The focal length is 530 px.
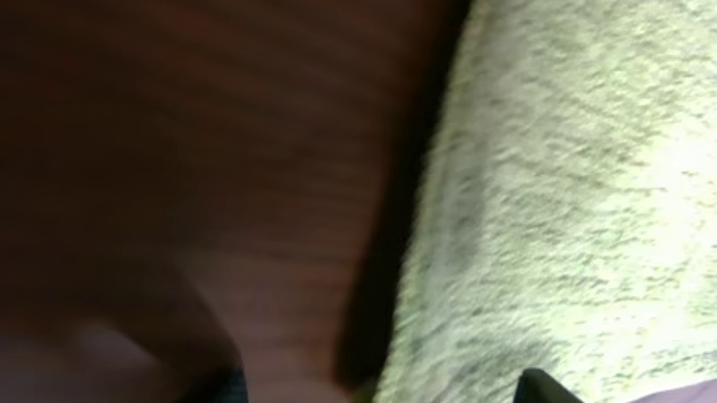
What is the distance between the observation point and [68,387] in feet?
0.265

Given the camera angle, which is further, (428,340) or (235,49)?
(428,340)

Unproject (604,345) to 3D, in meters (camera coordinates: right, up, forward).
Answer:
(0.087, -0.051, 0.182)

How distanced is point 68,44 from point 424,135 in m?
0.059

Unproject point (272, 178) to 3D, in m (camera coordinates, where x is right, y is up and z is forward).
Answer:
(-0.014, 0.004, 0.085)

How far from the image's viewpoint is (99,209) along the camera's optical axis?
7.2 cm

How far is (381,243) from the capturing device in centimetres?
10.4

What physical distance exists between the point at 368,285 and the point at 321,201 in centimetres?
2.5

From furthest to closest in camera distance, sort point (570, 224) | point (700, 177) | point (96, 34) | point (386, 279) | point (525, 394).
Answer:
point (700, 177), point (570, 224), point (386, 279), point (525, 394), point (96, 34)

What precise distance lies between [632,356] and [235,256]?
18.0cm

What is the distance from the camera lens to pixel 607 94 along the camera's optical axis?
0.122 metres

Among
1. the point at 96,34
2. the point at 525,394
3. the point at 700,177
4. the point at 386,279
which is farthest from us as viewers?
the point at 700,177

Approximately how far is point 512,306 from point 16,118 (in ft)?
0.372

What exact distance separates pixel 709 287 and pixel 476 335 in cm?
15.8

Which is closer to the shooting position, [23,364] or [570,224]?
[23,364]

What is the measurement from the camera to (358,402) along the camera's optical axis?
119 mm

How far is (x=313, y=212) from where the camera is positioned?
9.2 centimetres

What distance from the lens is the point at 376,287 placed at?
10.9cm

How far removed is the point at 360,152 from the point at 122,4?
0.043 metres

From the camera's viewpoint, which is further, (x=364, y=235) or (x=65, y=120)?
(x=364, y=235)

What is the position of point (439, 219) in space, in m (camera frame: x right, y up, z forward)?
(0.016, -0.004, 0.105)

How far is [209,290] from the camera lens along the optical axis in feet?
0.286

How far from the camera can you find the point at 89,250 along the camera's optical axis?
73 mm
